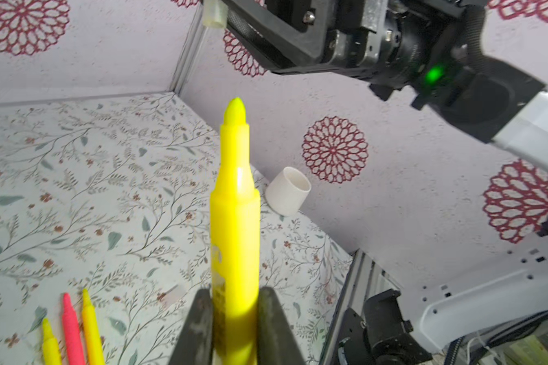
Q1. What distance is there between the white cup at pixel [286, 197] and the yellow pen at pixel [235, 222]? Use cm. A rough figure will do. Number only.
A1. 61

